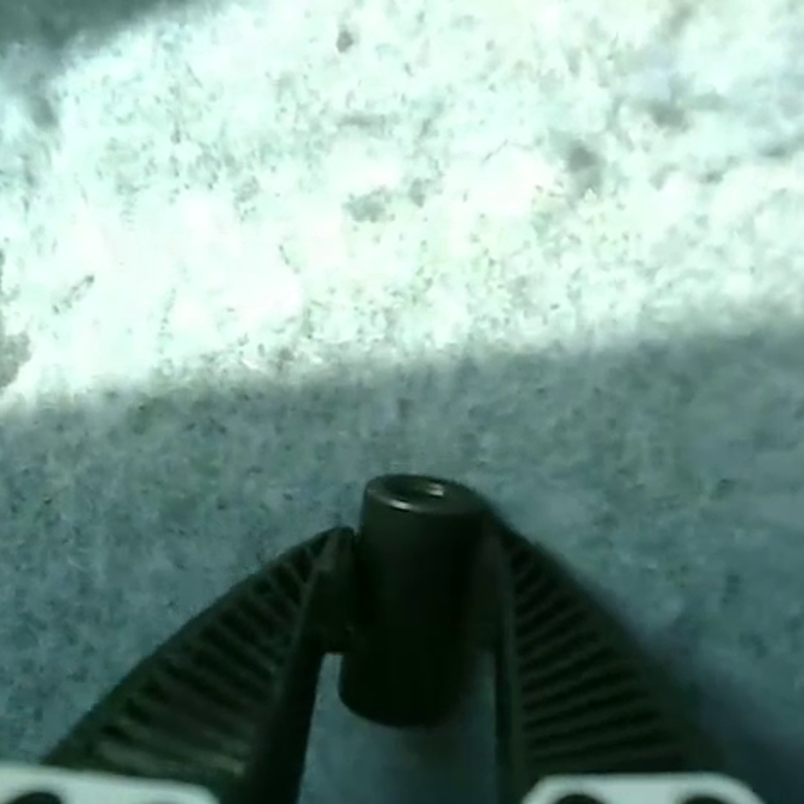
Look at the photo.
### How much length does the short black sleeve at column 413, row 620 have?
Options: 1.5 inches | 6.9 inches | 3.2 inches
1.5 inches

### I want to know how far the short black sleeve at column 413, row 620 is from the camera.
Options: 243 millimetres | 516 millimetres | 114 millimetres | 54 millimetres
114 millimetres

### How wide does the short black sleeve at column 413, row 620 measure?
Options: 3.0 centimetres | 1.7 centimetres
1.7 centimetres

